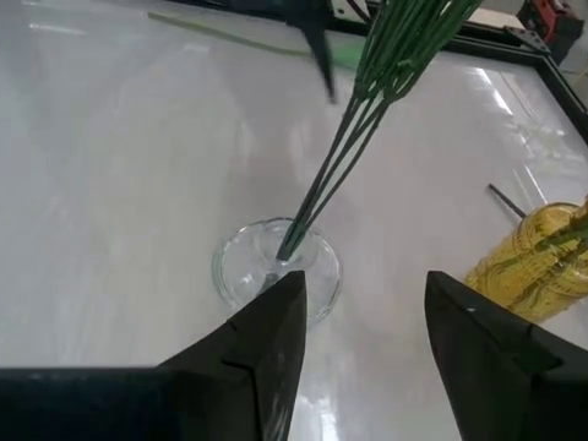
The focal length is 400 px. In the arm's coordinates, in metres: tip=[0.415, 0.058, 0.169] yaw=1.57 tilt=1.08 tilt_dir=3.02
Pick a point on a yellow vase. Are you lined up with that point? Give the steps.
Yellow vase: at (550, 260)
Spot straight below the gripper: (287, 434)
Gap right in the image ≈ 0.153 m
Gap up in the image ≈ 0.090 m
Image right, in the arm's axes = (cos(yaw), sin(yaw)) = (cos(1.57), sin(1.57)) = (0.001, 1.000)
Image up, in the arm's axes = (-sin(yaw), cos(yaw)) = (-1.000, 0.001)
Move = gap right · image right + gap up · image up = 0.153 · (0.001, 1.000) + 0.090 · (-1.000, 0.001) = (-0.090, 0.153) m
New position = tip + move = (0.415, 0.058) + (-0.090, 0.153) = (0.325, 0.211) m
Length of the move = √((-0.090)² + 0.153²) = 0.178 m
Lined up (within 0.02 m)? 0.178 ≥ 0.02, so no
